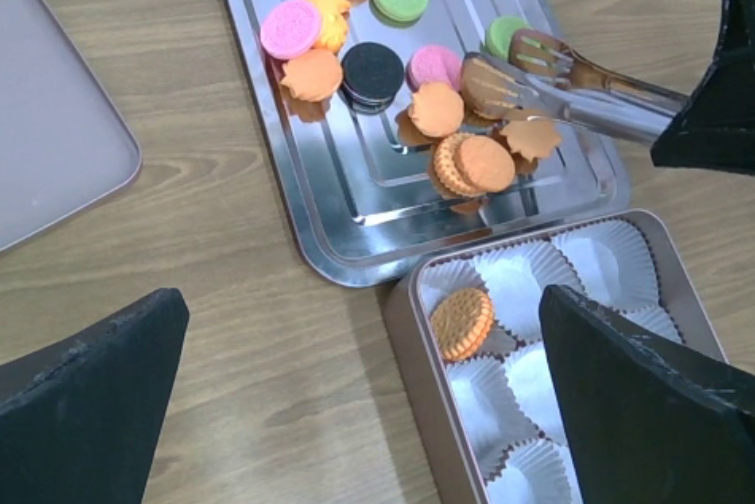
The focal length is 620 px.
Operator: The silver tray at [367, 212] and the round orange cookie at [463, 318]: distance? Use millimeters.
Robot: Approx. 97 millimeters
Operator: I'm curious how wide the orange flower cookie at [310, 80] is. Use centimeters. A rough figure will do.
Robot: Approx. 4 centimeters
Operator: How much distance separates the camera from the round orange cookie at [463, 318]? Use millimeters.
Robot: Approx. 368 millimeters
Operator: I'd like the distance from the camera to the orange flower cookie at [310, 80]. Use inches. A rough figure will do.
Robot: Approx. 17 inches
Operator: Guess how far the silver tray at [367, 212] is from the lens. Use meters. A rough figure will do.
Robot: Approx. 0.41 meters
